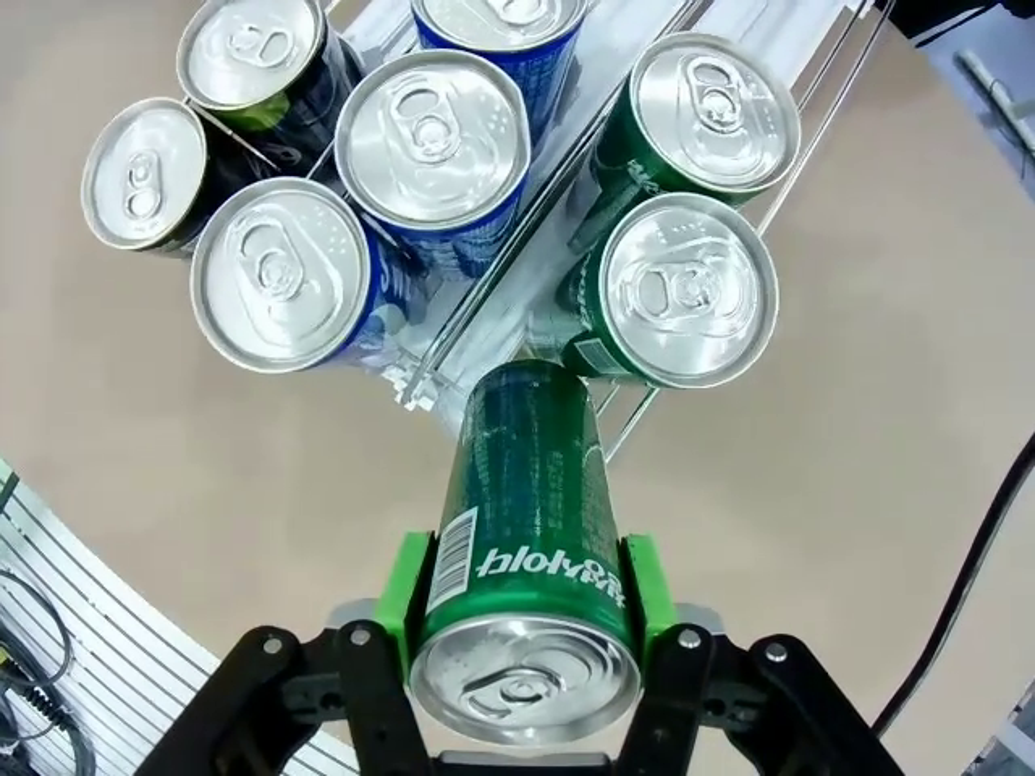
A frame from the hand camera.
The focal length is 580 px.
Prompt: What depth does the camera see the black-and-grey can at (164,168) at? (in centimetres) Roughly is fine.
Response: About 15 centimetres

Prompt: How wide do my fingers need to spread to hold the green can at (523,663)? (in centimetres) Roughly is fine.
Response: About 4 centimetres

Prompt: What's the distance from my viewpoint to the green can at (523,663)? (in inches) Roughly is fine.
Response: About 4 inches

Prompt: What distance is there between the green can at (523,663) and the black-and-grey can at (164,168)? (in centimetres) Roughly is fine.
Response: About 17 centimetres

